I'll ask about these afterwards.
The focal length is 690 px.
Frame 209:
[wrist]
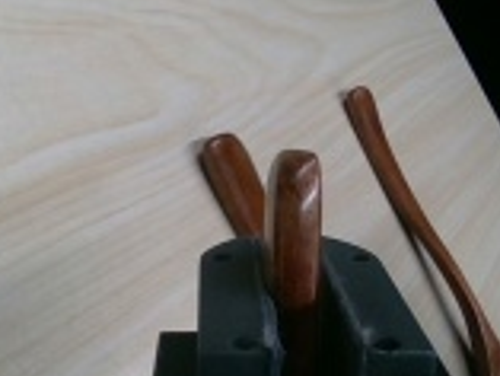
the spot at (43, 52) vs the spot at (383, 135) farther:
spot at (383, 135)
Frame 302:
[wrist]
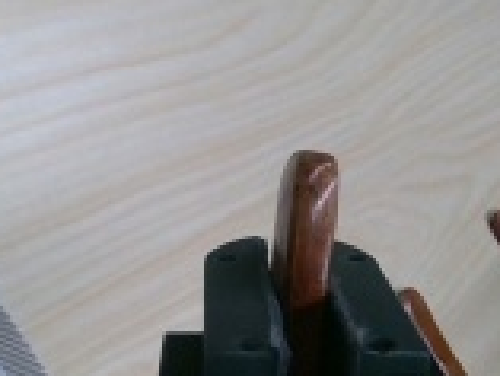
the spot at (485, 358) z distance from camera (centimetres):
35.3
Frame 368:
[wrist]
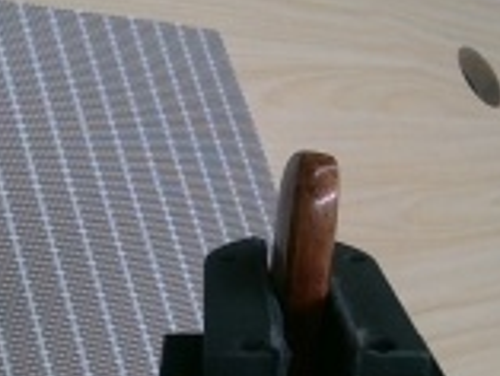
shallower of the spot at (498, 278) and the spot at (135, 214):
spot at (135, 214)
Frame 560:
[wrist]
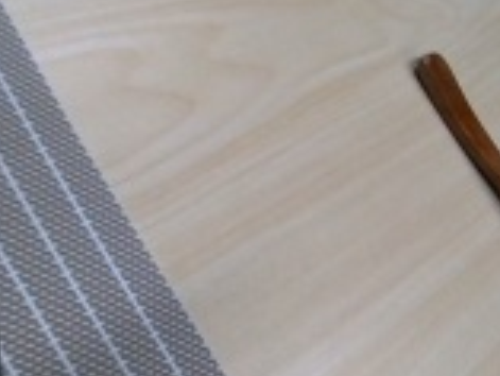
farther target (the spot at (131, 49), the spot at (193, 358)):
spot at (131, 49)
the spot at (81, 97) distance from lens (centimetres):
20.6
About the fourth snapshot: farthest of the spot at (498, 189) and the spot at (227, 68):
spot at (498, 189)
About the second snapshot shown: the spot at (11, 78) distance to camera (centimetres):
26.5
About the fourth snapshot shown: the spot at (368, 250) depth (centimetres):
24.4
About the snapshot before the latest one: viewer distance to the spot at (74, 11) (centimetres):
28.5
